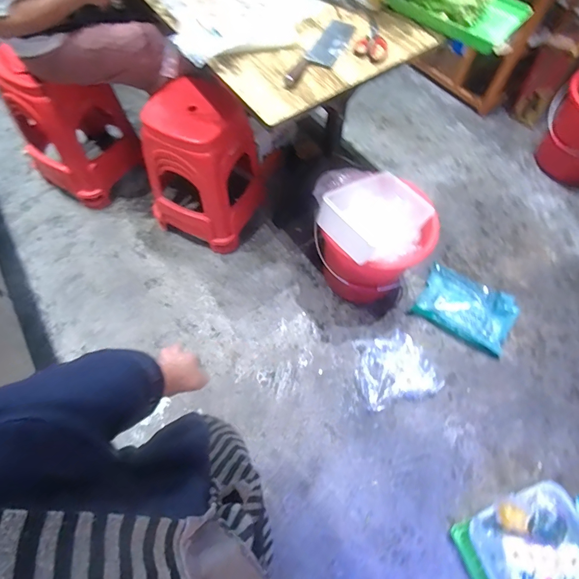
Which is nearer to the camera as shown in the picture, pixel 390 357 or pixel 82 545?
pixel 82 545

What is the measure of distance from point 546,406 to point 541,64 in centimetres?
129.0

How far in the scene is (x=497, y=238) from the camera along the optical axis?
1507mm

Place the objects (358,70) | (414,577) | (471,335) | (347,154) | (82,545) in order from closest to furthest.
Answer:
(82,545), (358,70), (414,577), (471,335), (347,154)

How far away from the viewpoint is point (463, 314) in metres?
1.341

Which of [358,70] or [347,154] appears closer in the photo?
[358,70]

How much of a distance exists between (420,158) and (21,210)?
163.6cm

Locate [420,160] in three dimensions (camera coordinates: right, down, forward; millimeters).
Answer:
(558, -552, 1679)

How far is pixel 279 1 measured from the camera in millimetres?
1010

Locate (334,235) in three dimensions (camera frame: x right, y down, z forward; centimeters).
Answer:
(13.5, -16.2, 117.5)

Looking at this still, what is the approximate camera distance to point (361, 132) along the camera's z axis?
174.4 cm

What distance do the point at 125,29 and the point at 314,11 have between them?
0.545 meters

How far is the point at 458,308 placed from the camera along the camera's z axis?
1347 mm

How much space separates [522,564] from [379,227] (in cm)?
94.0

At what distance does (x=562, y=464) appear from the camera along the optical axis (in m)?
1.179

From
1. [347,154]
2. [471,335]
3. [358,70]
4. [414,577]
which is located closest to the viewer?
[358,70]

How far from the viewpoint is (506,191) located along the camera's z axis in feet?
5.299

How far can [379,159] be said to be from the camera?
1729 millimetres

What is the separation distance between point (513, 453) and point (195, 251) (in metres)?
1.258

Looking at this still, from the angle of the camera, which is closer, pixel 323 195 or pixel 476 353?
pixel 323 195

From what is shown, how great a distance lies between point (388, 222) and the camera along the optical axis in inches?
47.79

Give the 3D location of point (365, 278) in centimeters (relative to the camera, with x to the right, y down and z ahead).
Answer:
(23.4, -3.5, 120.6)

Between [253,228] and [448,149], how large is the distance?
3.007ft
